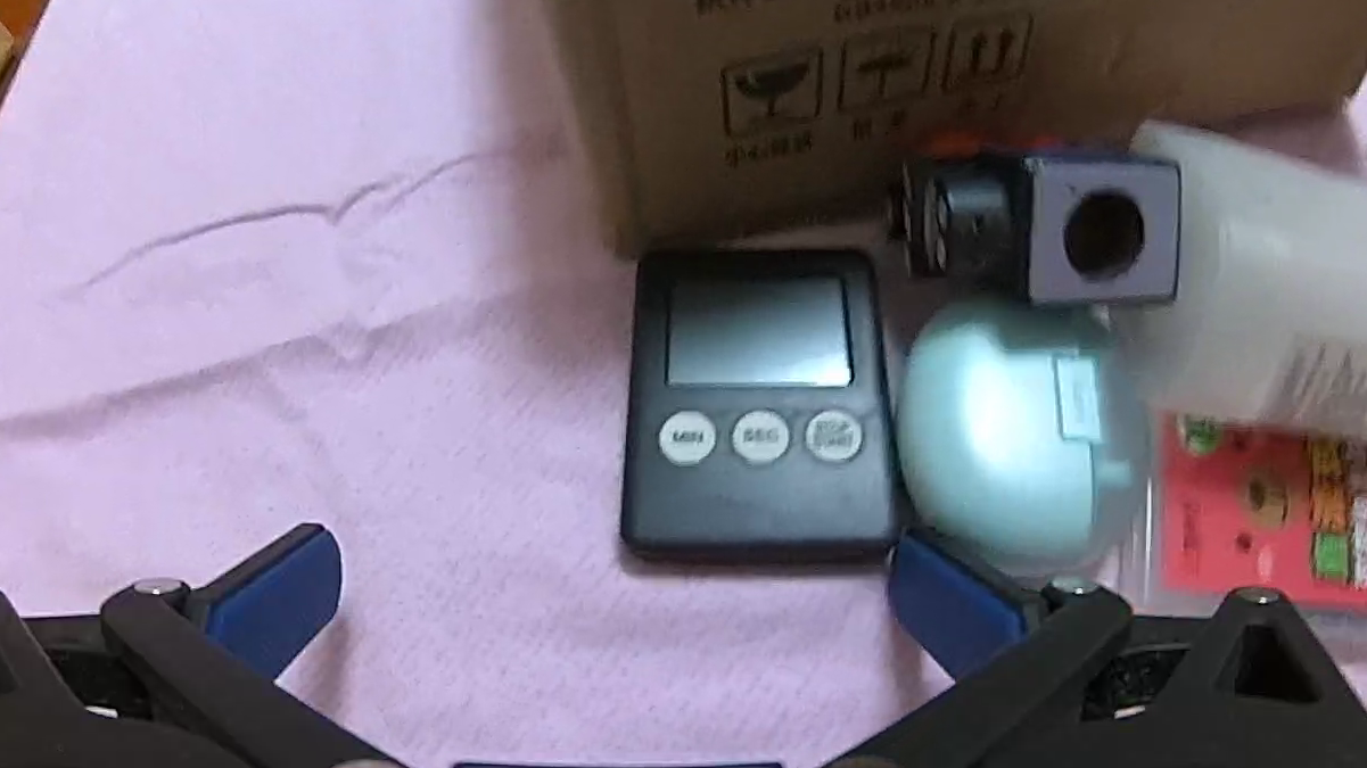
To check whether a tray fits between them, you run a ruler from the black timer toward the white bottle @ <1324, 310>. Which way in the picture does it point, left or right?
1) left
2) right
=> 2) right
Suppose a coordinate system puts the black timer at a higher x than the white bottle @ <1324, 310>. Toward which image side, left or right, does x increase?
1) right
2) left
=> 2) left
